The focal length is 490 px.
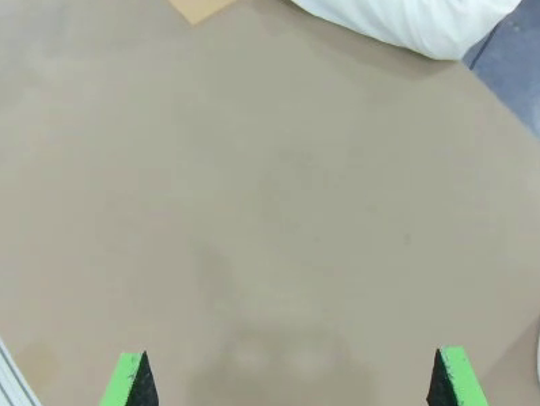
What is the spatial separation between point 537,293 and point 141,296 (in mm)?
404

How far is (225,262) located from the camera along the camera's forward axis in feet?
1.535

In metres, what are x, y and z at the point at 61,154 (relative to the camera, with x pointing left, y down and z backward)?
(0.227, -0.054, -0.504)

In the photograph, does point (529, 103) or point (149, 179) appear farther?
point (529, 103)

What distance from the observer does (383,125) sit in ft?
1.689

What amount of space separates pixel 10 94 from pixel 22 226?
0.558 ft

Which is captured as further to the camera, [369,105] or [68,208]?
[369,105]

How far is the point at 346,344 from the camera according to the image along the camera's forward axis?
17.48 inches

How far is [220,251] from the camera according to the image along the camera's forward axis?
471 millimetres

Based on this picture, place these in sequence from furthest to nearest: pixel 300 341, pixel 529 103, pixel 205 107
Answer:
1. pixel 529 103
2. pixel 205 107
3. pixel 300 341

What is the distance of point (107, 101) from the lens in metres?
0.523

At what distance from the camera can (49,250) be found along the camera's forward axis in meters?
0.470

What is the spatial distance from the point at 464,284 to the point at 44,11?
1.981 ft

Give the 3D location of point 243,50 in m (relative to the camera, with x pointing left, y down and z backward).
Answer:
(0.031, -0.173, -0.543)

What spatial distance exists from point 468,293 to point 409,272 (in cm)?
6.6

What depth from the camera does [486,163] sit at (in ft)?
1.649

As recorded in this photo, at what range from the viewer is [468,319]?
450mm

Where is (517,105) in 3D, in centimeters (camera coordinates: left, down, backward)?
(-87.1, -35.5, -157.1)

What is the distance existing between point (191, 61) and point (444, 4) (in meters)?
0.287

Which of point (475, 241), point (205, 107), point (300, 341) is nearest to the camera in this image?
point (300, 341)

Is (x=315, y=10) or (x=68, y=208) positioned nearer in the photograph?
(x=68, y=208)

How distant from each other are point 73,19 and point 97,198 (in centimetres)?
24.9

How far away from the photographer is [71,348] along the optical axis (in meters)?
0.440
